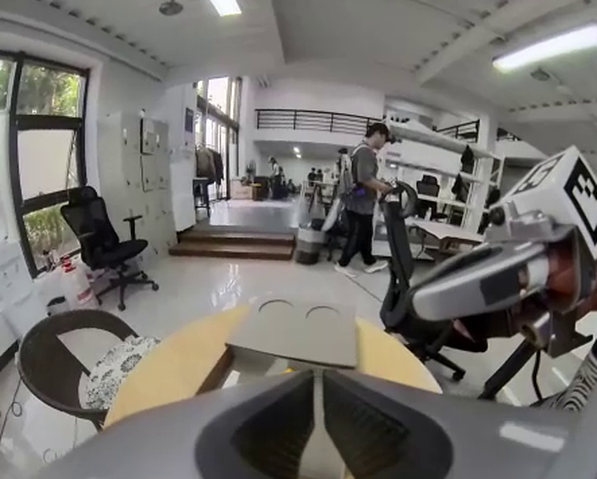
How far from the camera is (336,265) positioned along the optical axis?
103.79 inches

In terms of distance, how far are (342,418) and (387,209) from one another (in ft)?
2.778

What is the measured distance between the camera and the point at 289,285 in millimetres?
2115

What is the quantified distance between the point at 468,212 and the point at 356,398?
13.585ft

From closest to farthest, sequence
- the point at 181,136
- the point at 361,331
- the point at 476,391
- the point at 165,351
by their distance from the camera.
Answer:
the point at 165,351, the point at 361,331, the point at 476,391, the point at 181,136

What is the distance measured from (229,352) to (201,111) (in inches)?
222.51

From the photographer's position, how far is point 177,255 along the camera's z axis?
2754 mm

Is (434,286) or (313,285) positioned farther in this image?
(313,285)

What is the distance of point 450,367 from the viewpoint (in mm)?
882

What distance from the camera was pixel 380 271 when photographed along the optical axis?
97.45 inches

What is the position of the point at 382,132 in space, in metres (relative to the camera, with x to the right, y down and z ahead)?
(0.824, -1.109, 1.903)

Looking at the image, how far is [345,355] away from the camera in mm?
311

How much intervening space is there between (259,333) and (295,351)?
0.083 m

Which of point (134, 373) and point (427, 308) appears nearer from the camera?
point (427, 308)

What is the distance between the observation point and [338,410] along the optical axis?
0.079 metres

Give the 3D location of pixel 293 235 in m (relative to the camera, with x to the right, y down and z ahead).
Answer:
(-0.084, -0.065, 3.144)

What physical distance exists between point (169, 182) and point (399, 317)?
10.699ft

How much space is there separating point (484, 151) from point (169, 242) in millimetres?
4682

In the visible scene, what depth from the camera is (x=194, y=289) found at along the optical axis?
193.5 centimetres

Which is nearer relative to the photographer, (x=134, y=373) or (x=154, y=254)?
(x=134, y=373)

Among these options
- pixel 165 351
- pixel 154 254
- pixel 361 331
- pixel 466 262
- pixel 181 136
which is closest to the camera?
pixel 466 262

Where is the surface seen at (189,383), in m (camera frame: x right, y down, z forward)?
(-0.202, 0.250, 0.286)

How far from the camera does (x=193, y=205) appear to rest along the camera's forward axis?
3.404 metres
